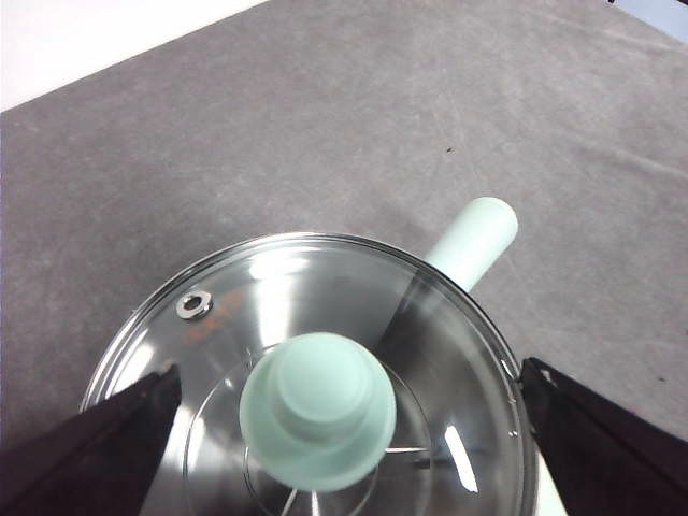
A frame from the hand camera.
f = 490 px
- depth at the spot at [124, 375]: 17 cm.
- the spot at [629, 303] depth: 38 cm.
- estimated depth of the spot at [151, 145]: 42 cm.
- the spot at [338, 419] depth value: 13 cm.
- depth at the spot at [117, 59]: 48 cm.
- distance camera to the spot at [51, 269]: 35 cm.
- the spot at [549, 247] depth estimate: 41 cm.
